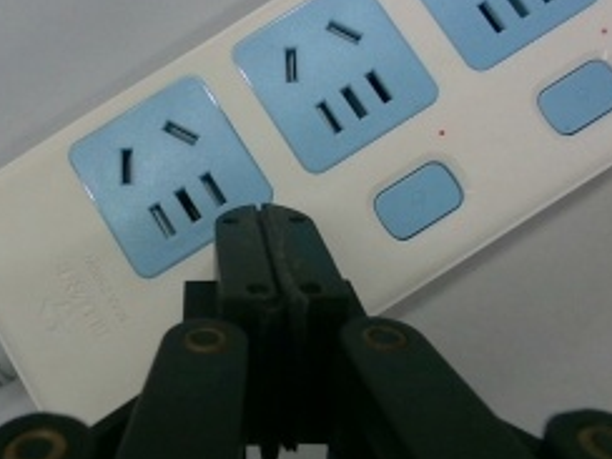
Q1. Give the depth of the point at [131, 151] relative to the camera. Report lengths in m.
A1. Maybe 0.114 m.

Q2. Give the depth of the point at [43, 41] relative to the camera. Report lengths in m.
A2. Maybe 0.143 m.

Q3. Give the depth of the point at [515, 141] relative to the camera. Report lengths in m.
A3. Maybe 0.124 m.

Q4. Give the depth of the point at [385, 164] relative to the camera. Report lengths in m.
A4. Maybe 0.120 m.

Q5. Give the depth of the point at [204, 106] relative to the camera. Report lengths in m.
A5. Maybe 0.116 m.

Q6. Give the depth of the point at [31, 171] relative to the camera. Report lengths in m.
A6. Maybe 0.111 m.

